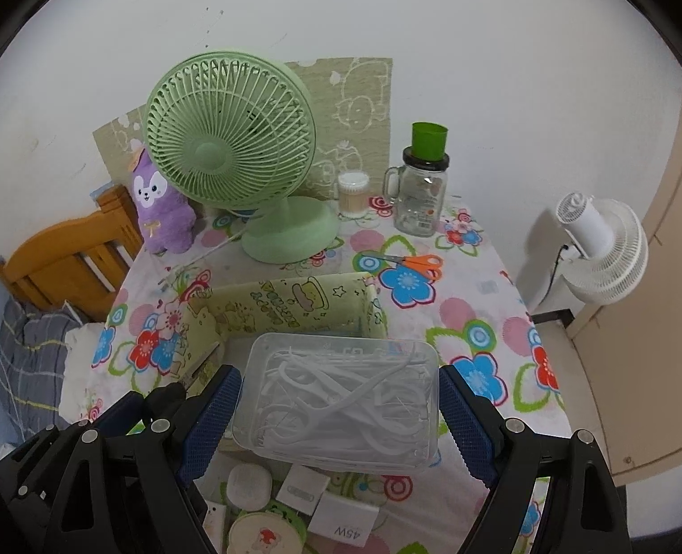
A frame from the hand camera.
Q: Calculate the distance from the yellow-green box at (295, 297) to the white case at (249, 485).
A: Approximately 20.5 cm
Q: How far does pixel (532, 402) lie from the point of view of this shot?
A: Approximately 25.6 cm
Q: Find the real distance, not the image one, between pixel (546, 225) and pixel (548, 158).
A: Approximately 22.9 cm
